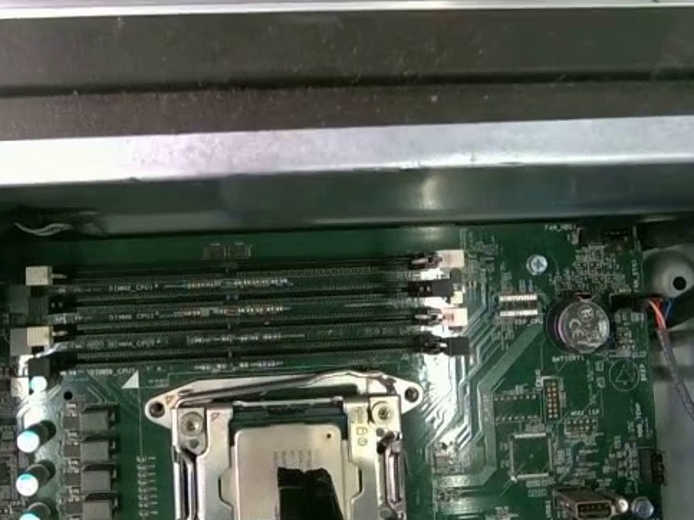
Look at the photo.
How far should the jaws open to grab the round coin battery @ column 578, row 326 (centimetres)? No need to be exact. Roughly 2 centimetres.
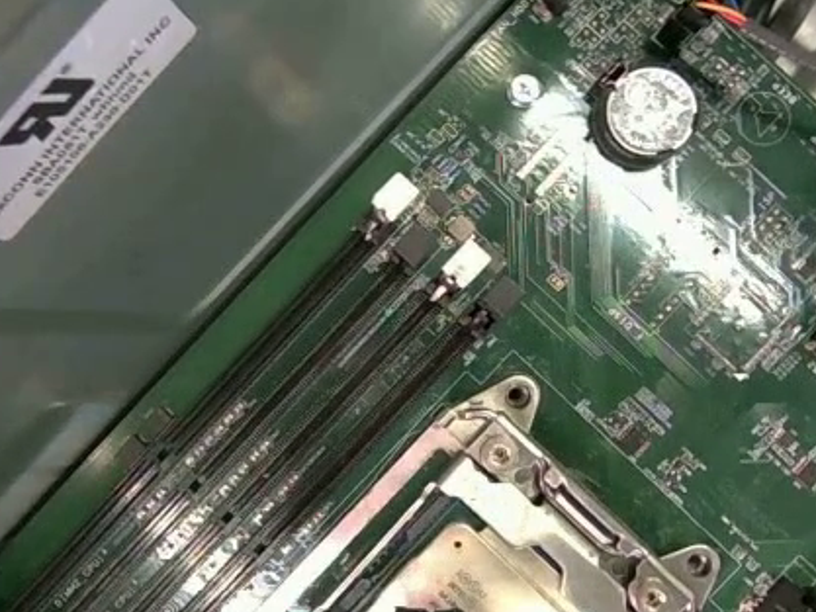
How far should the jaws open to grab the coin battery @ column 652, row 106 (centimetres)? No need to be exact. Roughly 2 centimetres.
